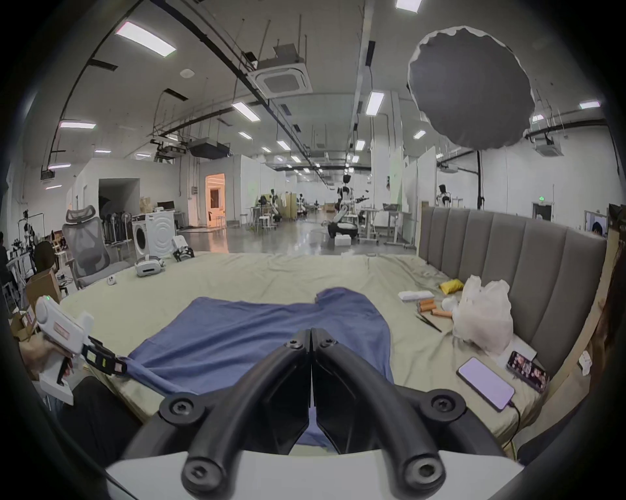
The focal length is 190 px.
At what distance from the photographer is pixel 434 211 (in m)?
0.913

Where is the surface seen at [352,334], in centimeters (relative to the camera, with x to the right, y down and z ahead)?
(10.5, 22.5, 45.8)

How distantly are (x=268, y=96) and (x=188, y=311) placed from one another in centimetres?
438.4

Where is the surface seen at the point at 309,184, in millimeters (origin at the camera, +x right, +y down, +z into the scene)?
(-132, -2679, 7227)

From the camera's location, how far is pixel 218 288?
0.719 metres

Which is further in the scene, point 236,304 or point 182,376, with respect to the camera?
point 236,304

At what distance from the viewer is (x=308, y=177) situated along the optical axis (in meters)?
7.169

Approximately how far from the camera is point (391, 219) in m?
4.747

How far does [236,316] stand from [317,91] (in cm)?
724.8

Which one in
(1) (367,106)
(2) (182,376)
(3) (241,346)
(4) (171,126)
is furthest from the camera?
(4) (171,126)

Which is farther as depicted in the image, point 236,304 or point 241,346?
point 236,304

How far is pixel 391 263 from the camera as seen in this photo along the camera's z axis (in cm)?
102.0

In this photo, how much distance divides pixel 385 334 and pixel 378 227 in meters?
5.240

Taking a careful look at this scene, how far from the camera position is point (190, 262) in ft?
3.454

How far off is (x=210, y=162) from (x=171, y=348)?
8458 mm

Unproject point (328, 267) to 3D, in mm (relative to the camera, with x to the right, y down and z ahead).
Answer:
(81, 90, 997)

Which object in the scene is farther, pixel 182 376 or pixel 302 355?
pixel 182 376

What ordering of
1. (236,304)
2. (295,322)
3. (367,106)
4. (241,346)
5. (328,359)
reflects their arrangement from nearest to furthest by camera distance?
(328,359) → (241,346) → (295,322) → (236,304) → (367,106)

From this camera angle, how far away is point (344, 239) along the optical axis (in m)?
3.686

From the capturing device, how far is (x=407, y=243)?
3.699 m

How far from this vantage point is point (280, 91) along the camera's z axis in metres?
2.854

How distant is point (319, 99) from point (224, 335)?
304.50 inches

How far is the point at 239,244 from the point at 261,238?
31.61 inches
